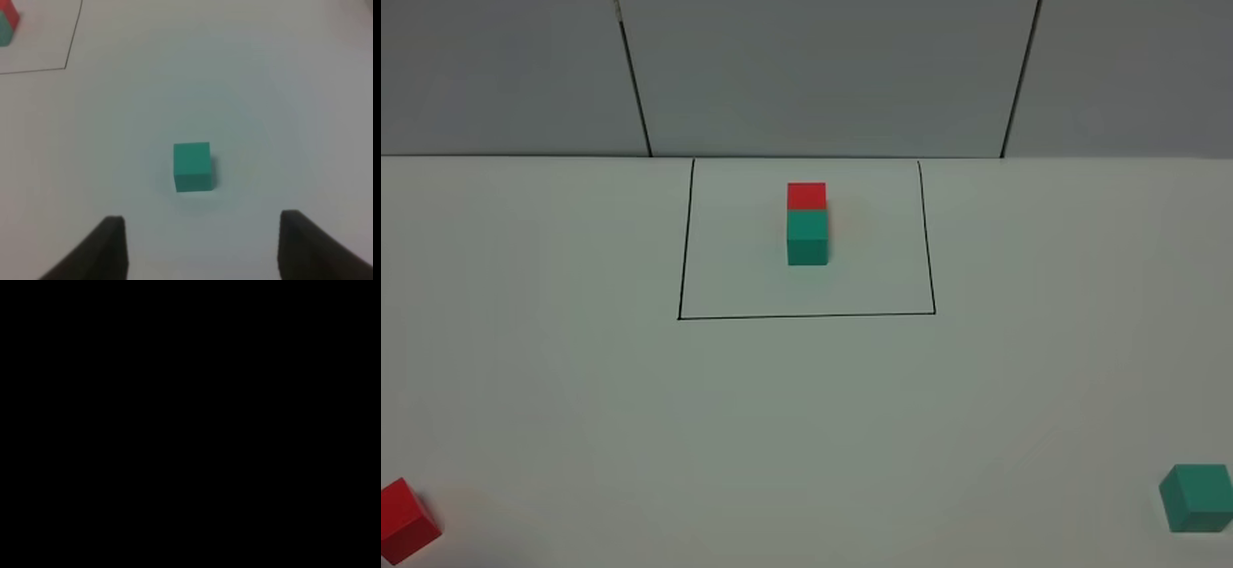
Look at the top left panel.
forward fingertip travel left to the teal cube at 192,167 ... 20.6 centimetres.
